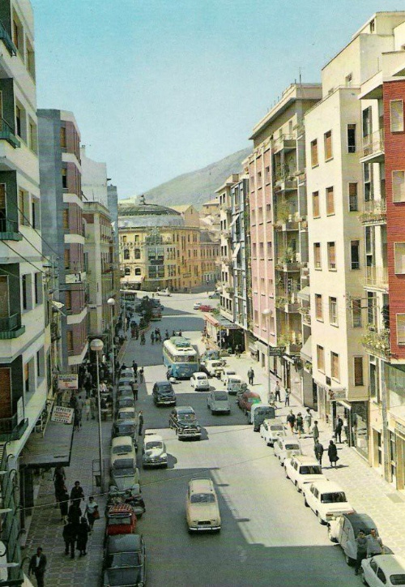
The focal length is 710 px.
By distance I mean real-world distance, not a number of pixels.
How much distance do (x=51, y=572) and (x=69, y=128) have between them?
33.2 meters

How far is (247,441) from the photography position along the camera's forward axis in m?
39.8

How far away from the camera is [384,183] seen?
104 ft

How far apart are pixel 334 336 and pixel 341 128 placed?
10556 millimetres

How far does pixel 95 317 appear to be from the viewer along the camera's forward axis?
67.2 m

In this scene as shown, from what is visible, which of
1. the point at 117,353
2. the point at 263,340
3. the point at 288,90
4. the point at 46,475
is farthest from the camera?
the point at 117,353

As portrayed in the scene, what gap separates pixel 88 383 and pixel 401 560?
3325cm

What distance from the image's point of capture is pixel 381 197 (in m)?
31.9

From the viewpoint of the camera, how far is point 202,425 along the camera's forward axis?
146 ft

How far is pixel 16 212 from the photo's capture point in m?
21.8

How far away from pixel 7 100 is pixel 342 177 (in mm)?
18318

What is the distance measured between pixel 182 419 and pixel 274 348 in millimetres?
11811

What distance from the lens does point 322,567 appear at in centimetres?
2261

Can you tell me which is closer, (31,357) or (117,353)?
(31,357)

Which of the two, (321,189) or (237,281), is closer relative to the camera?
(321,189)

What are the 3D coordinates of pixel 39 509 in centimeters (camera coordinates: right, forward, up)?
(-672, 2931, -889)

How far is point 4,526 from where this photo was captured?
14359 mm

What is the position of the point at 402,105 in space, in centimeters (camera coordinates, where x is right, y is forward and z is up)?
(776, 2766, 729)

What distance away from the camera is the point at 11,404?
68.7ft

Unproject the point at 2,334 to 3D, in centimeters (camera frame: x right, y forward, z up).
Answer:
(-578, 2053, -118)

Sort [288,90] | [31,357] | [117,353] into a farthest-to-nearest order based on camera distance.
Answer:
1. [117,353]
2. [288,90]
3. [31,357]

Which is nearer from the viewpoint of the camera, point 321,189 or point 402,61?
point 402,61

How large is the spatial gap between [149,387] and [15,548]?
45.7m
